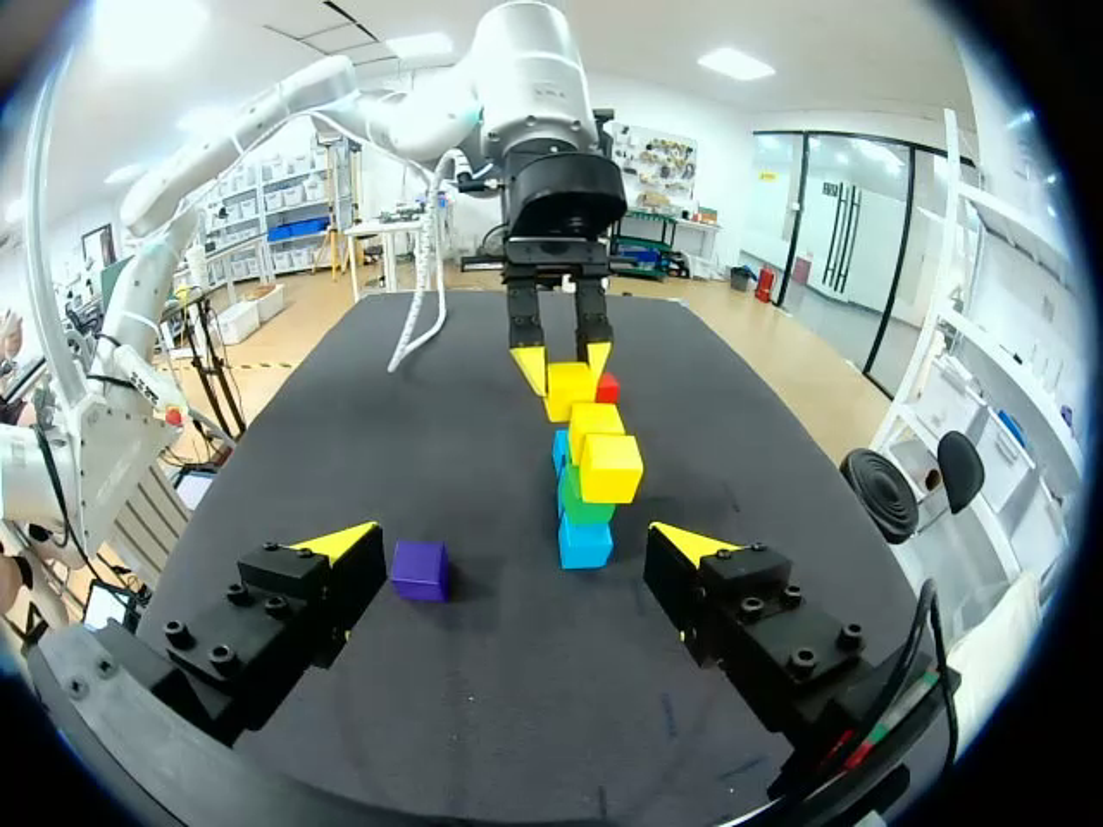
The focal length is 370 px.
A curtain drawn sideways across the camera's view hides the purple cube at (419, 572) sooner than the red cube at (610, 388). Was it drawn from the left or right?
left
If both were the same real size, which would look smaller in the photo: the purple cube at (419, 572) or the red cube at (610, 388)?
the red cube
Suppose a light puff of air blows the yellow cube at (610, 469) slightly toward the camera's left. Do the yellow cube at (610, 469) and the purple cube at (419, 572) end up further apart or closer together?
closer together
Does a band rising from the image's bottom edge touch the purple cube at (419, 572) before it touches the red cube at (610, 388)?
yes
